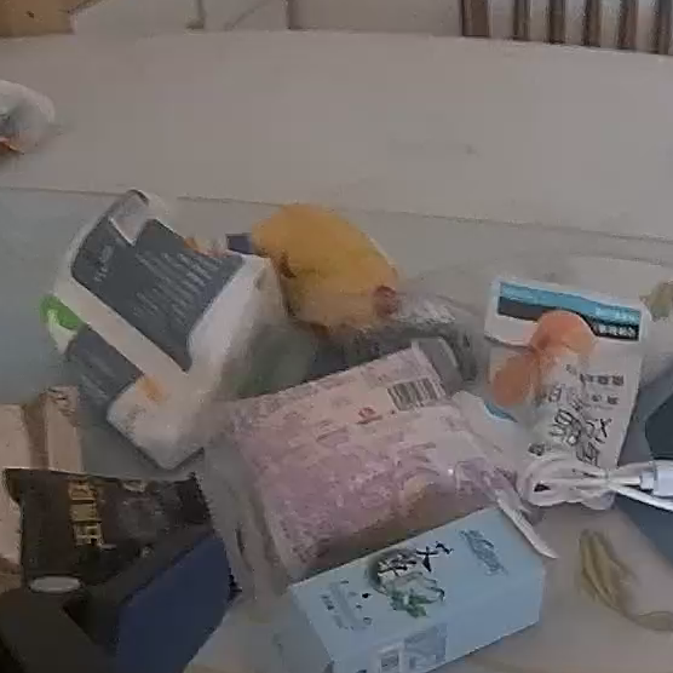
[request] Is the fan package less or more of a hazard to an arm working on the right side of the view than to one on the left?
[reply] More
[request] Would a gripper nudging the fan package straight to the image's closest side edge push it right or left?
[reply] Right
